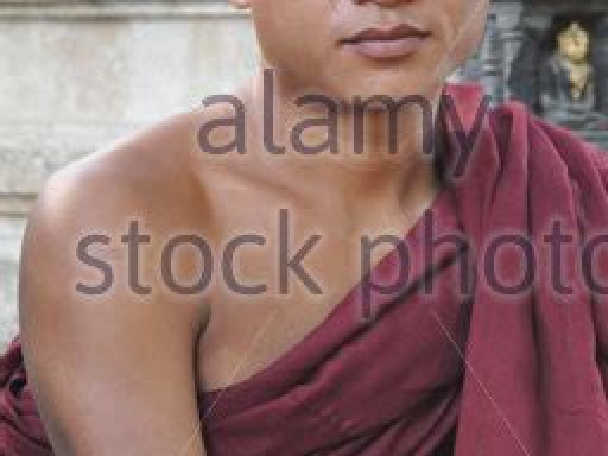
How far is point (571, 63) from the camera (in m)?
7.312
